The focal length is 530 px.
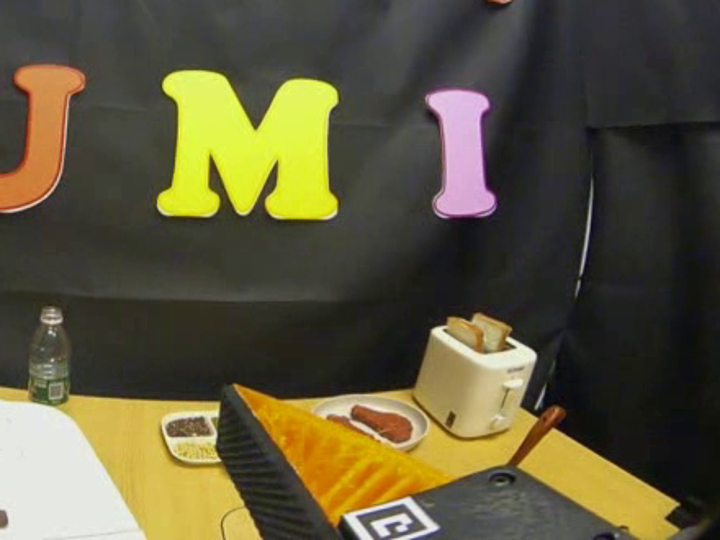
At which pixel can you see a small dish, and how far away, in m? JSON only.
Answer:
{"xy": [193, 434], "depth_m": 0.704}

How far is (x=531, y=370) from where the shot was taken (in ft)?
2.517

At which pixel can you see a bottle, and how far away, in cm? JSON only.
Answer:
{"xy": [48, 357], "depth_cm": 60.2}

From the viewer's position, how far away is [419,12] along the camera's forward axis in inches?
37.84

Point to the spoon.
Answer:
[539, 432]

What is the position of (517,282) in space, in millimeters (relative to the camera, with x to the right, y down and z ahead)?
(345, 43, 1093)

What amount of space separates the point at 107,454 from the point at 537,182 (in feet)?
3.167

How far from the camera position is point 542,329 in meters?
1.128

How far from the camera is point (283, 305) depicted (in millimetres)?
969

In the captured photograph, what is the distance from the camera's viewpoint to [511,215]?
1081 mm

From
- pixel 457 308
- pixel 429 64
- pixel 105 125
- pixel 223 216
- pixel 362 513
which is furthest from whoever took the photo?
pixel 457 308

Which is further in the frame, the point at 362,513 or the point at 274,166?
the point at 274,166

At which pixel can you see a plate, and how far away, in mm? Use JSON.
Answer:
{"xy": [373, 423], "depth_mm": 814}

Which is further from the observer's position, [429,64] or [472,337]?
[429,64]

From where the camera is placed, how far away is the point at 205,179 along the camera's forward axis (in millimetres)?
855

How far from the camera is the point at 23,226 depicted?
2.369 feet

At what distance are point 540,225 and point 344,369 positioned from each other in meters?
0.522

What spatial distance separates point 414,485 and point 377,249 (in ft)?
2.999

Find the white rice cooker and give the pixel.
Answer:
(31, 537)

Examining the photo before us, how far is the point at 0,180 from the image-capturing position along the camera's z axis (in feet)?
2.258

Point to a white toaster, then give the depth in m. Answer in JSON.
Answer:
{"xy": [473, 377], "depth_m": 0.764}

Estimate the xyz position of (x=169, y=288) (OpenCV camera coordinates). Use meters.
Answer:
(-0.327, 0.041, 0.867)

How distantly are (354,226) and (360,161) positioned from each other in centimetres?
13.9
